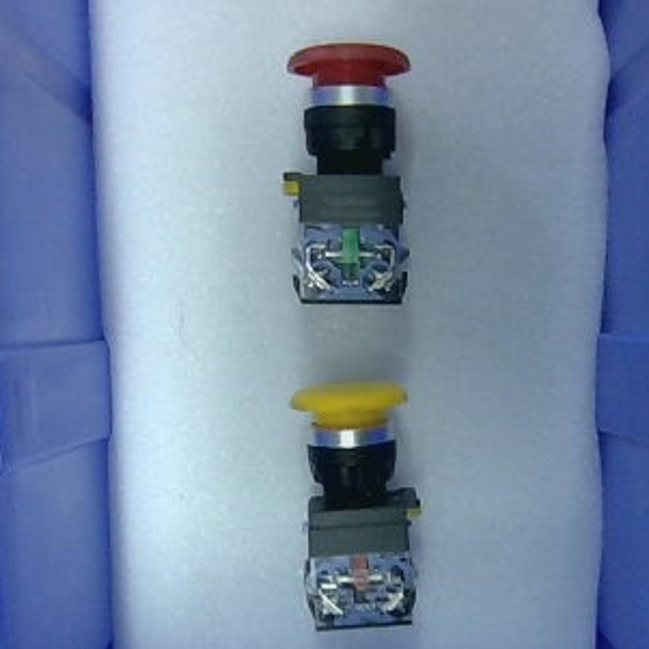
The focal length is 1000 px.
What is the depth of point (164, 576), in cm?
35.5
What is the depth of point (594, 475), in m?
0.349
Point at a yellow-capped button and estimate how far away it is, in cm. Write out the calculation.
Location: (341, 406)
Edges: (292, 405), (393, 405)
Apparent span = 393 - 292 = 101 px
Actual span: about 3.3 cm
Depth = focal length * actual span / apparent span = 1000 * 3.3 / 101 = 32.7 cm
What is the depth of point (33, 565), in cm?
27.6
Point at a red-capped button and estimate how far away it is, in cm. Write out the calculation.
Location: (333, 63)
Edges: (287, 65), (408, 65)
Apparent span = 408 - 287 = 121 px
Actual span: about 3.7 cm
Depth = focal length * actual span / apparent span = 1000 * 3.7 / 121 = 30.6 cm
